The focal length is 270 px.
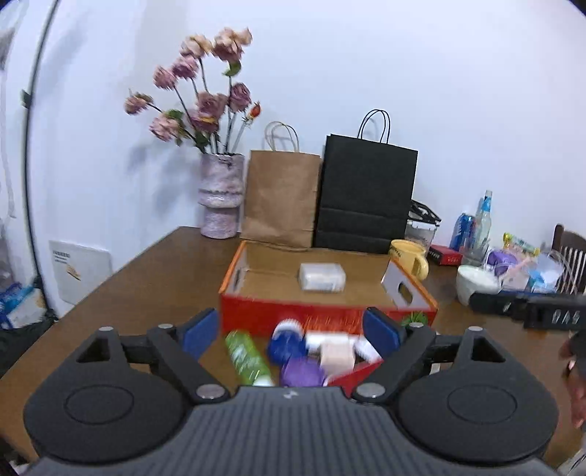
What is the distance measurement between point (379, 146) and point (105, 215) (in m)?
0.99

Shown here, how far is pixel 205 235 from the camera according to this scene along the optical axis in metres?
0.78

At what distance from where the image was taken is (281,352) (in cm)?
32.9

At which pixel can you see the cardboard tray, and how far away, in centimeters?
(370, 291), 56.4 centimeters

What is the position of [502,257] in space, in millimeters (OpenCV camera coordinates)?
(618, 39, 629)

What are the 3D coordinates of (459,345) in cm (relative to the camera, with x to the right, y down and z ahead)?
(6.1, 3.7, 8.2)

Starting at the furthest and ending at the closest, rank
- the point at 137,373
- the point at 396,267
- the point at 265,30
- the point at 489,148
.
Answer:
1. the point at 489,148
2. the point at 265,30
3. the point at 396,267
4. the point at 137,373

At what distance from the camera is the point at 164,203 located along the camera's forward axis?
0.85 metres

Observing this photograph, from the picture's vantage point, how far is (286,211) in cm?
76.7

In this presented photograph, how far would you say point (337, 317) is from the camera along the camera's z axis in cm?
36.7

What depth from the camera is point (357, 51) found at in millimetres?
667

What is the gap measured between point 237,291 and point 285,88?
610mm

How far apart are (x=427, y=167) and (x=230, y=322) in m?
0.75

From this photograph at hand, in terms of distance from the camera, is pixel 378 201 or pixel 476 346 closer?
pixel 476 346

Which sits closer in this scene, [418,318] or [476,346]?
[476,346]

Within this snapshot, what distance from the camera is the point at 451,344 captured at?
0.277ft

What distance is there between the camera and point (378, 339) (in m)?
0.12

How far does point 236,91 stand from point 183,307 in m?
0.49

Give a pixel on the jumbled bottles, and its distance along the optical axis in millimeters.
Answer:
(293,353), 329 millimeters
